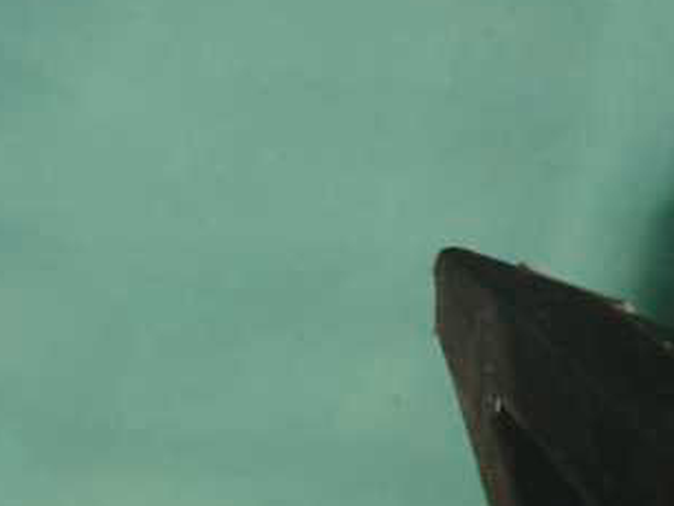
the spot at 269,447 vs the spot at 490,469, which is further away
The spot at 269,447.
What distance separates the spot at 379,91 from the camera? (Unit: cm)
~37.1 centimeters.
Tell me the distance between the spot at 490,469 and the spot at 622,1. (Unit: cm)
~24.2 centimeters.
